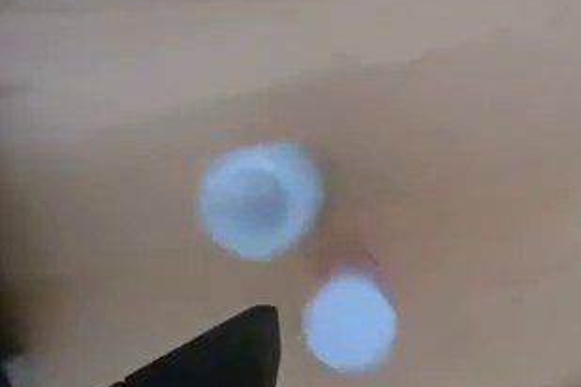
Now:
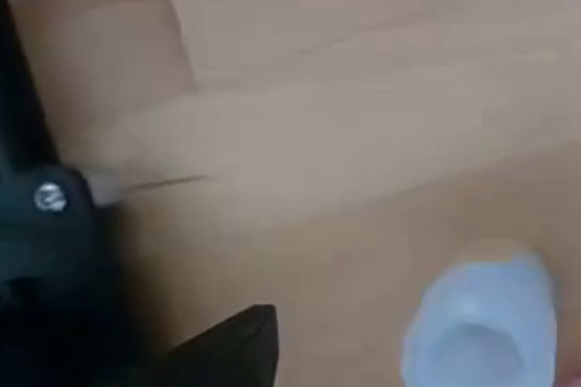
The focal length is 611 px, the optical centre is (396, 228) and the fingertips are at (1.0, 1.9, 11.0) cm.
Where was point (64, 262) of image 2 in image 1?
out of view
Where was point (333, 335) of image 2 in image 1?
[143, 212]
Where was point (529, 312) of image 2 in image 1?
[296, 174]
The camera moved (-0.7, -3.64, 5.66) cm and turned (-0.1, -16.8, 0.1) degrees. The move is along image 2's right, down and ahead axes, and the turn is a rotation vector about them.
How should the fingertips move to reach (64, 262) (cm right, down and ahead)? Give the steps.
Match in image 1: out of view, so can't triangulate
Depth by eye ≈ 19.1 cm
Right of the camera = (x − centre x) × depth / focal length = (64 − 396) × 19.1 / 611 = -10.4 cm
Down from the camera = (y − centre y) × depth / focal length = (262 − 228) × 19.1 / 611 = 1.1 cm
Offset = (right, down, depth) − fingertips = (-10.4, 1.1, 19.1) − (1.0, 1.9, 11.0) = (-11.4, -0.8, 8.1) cm
Would the fingertips close on that exact spot? no
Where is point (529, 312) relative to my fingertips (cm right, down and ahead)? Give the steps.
Match in image 1: (296, 174)
Lens distortion: small
Corrected for the turn = (296, 174) rotated by (0.1, 16.8, -0.1) degrees = (476, 173)
Shift in y = 173 − 312 = -139 px
Pixels from centre = 173 − 228 = -55 px
Depth = (focal length × move down − pixels from centre × move ahead) / shift = (611 × (-3.64) − (-55) × 5.66) / (-139) = (-2224.04 − (-311.3)) / (-139) = -1912.74 / (-139) = 13.8 cm
Right of the camera = (x − centre x) × depth / focal length = (529 − 396) × 13.8 / 611 = 3.0 cm
Down from the camera = (y − centre y) × depth / focal length = (312 − 228) × 13.8 / 611 = 1.9 cm
Offset = (right, down, depth) − fingertips = (3.0, 1.9, 13.8) − (1.0, 1.9, 11.0) = (2.0, 0.0, 2.8) cm
Would the fingertips close on that exact spot? no
